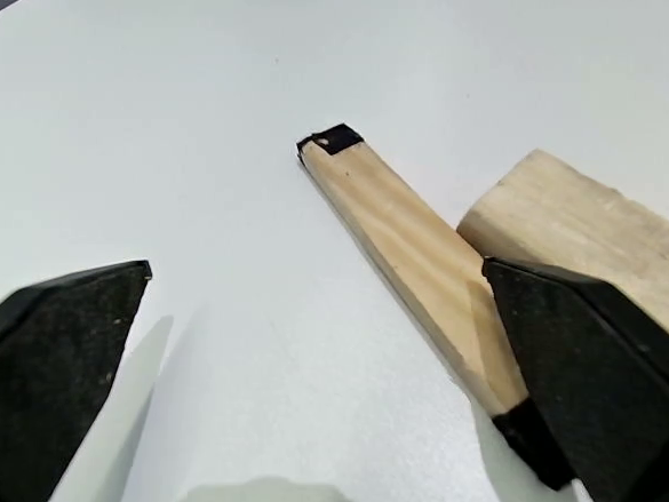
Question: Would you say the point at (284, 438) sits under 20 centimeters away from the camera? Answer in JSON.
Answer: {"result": true}

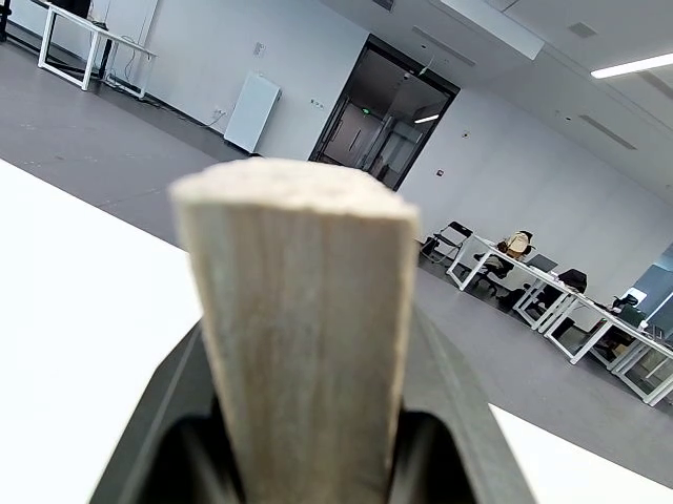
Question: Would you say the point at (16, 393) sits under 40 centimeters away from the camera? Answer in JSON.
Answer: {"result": true}

